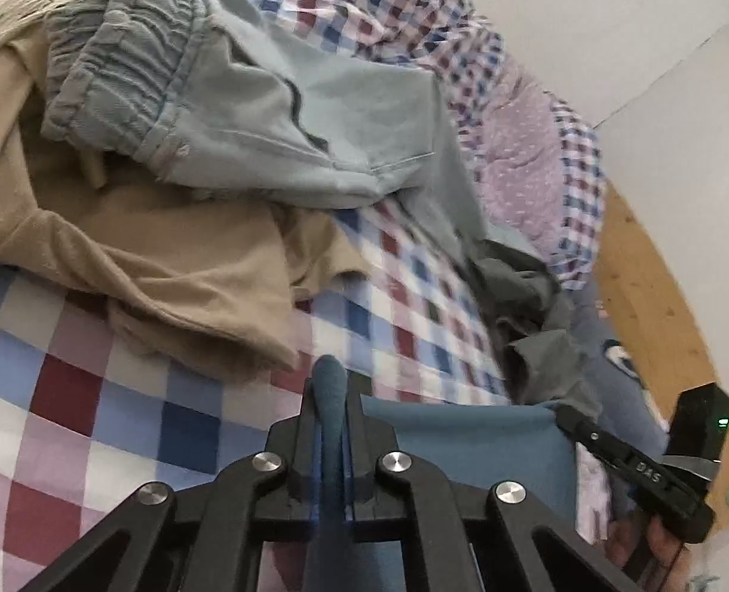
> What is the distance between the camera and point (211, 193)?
Approximately 170 millimetres.
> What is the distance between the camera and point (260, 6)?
Approximately 312 millimetres.
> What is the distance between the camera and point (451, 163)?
Approximately 463 millimetres.
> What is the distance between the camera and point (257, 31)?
Approximately 180 millimetres.
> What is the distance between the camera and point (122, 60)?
Approximately 98 millimetres.
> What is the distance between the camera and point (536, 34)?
Approximately 912 millimetres.
